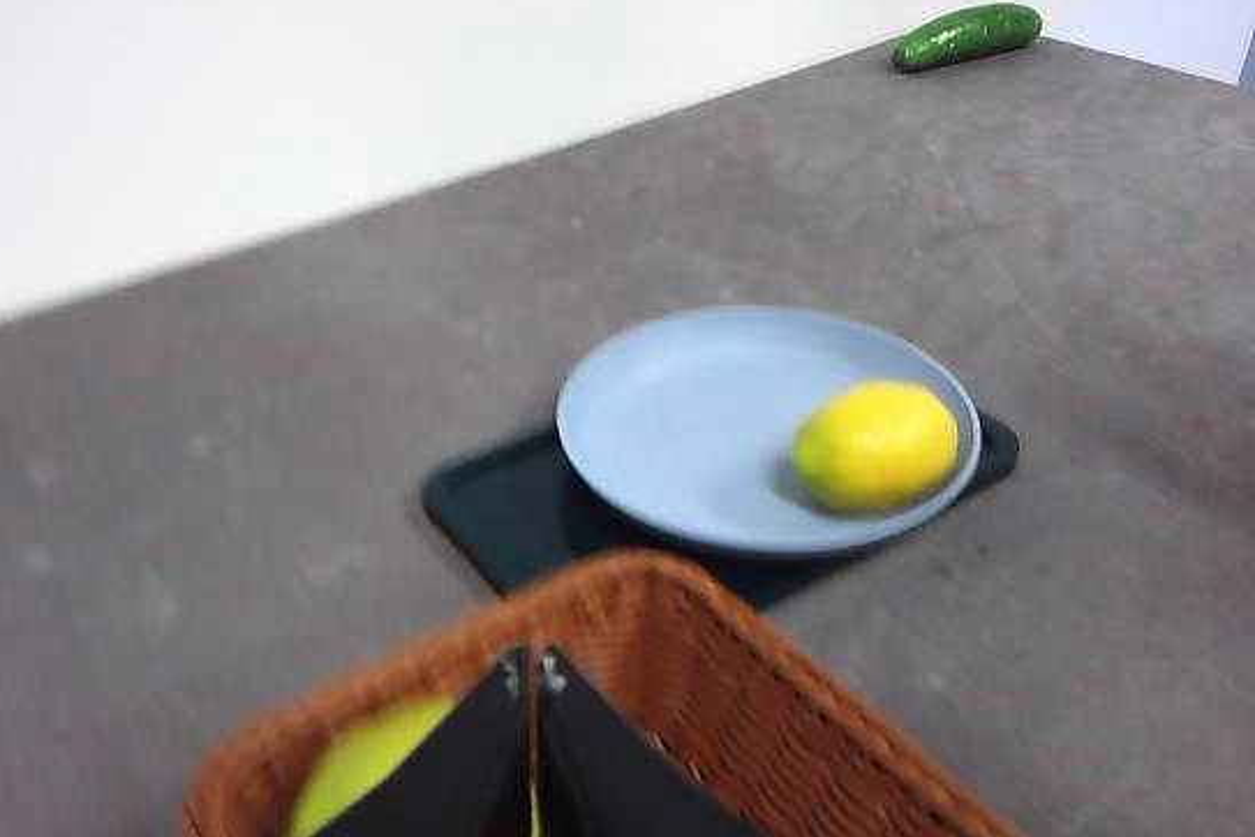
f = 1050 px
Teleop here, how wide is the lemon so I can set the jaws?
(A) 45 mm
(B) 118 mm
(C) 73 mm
(C)
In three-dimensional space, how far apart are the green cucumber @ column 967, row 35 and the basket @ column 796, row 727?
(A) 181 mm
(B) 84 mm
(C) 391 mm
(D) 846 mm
(D)
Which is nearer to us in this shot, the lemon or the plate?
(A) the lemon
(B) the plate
(A)
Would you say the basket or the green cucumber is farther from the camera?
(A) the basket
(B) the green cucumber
(B)
